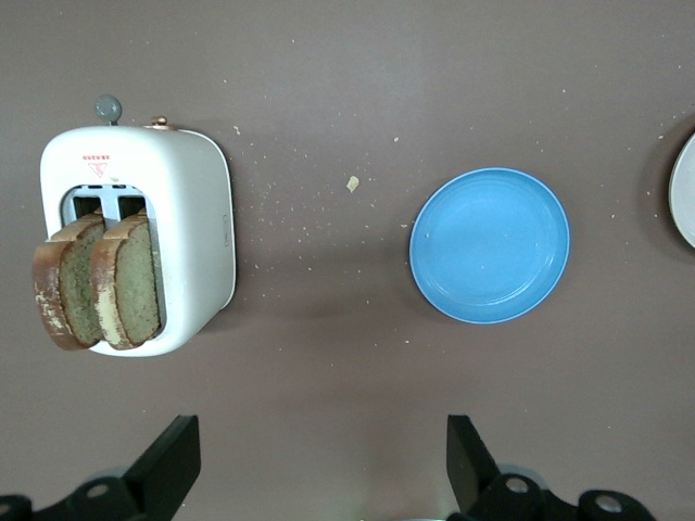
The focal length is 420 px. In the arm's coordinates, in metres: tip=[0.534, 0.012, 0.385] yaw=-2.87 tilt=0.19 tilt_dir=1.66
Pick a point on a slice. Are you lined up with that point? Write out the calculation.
Slice: at (61, 259)
Where the gripper would land: (353, 230)
Gap right in the image ≈ -0.223 m
Gap up in the image ≈ 0.023 m, ignoring height (the point only appears below the landing spot because of the viewpoint)
Image right, in the arm's axes = (cos(yaw), sin(yaw)) = (cos(-2.87), sin(-2.87)) = (-0.963, -0.268)
Image up, in the arm's axes = (-sin(yaw), cos(yaw)) = (0.268, -0.963)
Move = gap right × image right + gap up × image up = -0.223 × (-0.963, -0.268) + 0.023 × (0.268, -0.963) = (0.221, 0.038) m
Target = tip + move = (0.534, 0.012) + (0.221, 0.038) = (0.755, 0.050) m
Distance to move = √(0.221² + 0.038²) = 0.224 m
Lined up (within 0.02 m)? 0.224 ≥ 0.02, so no
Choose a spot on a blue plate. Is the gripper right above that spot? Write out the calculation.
Blue plate: at (491, 233)
Where the gripper would land: (353, 230)
Gap right in the image ≈ 0.177 m
Gap up in the image ≈ -0.007 m
Image right, in the arm's axes = (cos(yaw), sin(yaw)) = (cos(-2.87), sin(-2.87)) = (-0.963, -0.268)
Image up, in the arm's axes = (-sin(yaw), cos(yaw)) = (0.268, -0.963)
Move = gap right × image right + gap up × image up = 0.177 × (-0.963, -0.268) + (-0.007) × (0.268, -0.963) = (-0.172, -0.041) m
Target = tip + move = (0.534, 0.012) + (-0.172, -0.041) = (0.362, -0.029) m
Distance to move = √((-0.172)² + (-0.041)²) = 0.177 m
Lined up (within 0.02 m)? 0.177 ≥ 0.02, so no
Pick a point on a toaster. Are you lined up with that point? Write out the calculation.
Toaster: at (158, 168)
Where the gripper would land: (353, 230)
Gap right in the image ≈ -0.167 m
Gap up in the image ≈ 0.088 m
Image right, in the arm's axes = (cos(yaw), sin(yaw)) = (cos(-2.87), sin(-2.87)) = (-0.963, -0.268)
Image up, in the arm's axes = (-sin(yaw), cos(yaw)) = (0.268, -0.963)
Move = gap right × image right + gap up × image up = -0.167 × (-0.963, -0.268) + 0.088 × (0.268, -0.963) = (0.184, -0.040) m
Target = tip + move = (0.534, 0.012) + (0.184, -0.040) = (0.718, -0.028) m
Distance to move = √(0.184² + (-0.040)²) = 0.188 m
Lined up (within 0.02 m)? 0.188 ≥ 0.02, so no
